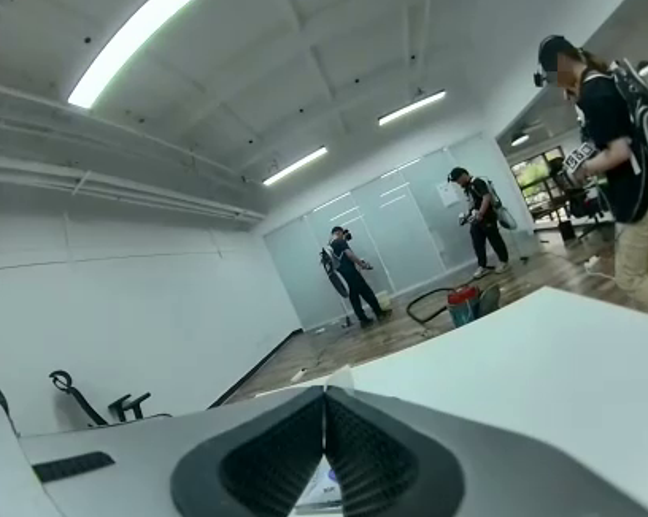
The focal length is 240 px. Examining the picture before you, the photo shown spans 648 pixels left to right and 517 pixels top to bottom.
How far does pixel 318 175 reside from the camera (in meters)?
4.913

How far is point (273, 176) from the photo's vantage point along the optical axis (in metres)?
3.843

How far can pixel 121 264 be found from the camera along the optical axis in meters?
2.269

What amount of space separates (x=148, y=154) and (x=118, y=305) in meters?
1.896

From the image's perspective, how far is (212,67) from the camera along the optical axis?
7.496 ft

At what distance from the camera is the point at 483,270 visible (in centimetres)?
338.6

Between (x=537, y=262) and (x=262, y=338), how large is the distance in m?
4.313

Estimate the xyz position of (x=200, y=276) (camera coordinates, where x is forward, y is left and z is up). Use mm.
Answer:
(3334, 1830, -257)

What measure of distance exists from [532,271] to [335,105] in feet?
12.515

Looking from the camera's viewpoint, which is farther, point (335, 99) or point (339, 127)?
point (339, 127)

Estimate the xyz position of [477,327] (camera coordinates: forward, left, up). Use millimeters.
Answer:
(511, -374, -165)

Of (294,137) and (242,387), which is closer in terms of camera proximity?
(242,387)

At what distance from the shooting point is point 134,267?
2.413m

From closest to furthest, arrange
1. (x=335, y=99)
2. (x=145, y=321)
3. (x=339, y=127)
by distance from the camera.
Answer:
(x=145, y=321) < (x=335, y=99) < (x=339, y=127)

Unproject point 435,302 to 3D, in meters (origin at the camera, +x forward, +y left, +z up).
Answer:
(3.089, -1.546, -0.591)

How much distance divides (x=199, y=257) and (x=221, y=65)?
2.653 meters

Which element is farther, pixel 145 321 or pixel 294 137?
pixel 294 137

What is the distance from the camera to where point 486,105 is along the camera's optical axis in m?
3.665

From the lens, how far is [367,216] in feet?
15.309

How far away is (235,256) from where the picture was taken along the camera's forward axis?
4.300 meters

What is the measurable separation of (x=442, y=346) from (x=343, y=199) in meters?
4.511

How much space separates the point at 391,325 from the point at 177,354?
2673 mm

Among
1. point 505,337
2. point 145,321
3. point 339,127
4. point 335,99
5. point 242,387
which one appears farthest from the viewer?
point 339,127
